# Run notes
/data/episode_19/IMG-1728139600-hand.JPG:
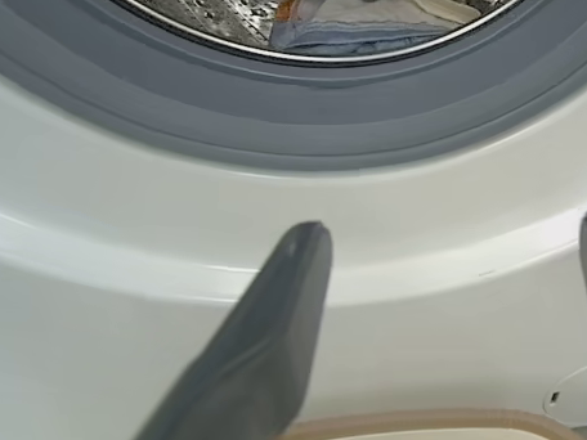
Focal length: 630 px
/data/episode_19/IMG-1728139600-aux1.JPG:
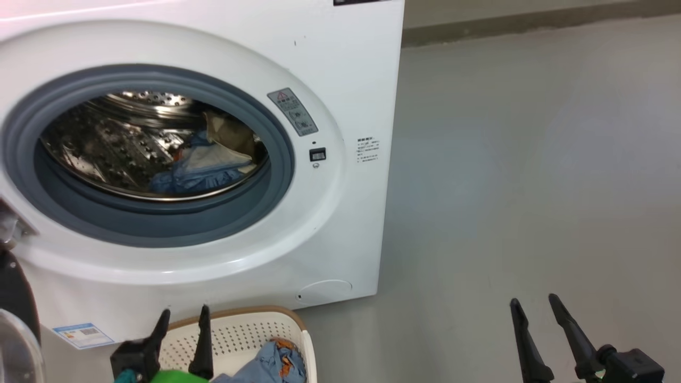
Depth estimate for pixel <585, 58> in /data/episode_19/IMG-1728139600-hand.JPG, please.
249 mm

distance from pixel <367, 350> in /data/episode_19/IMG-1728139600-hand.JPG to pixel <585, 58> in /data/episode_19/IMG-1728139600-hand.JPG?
210 mm

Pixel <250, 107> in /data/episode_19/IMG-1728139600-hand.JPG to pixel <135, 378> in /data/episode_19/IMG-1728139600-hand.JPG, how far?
180 mm

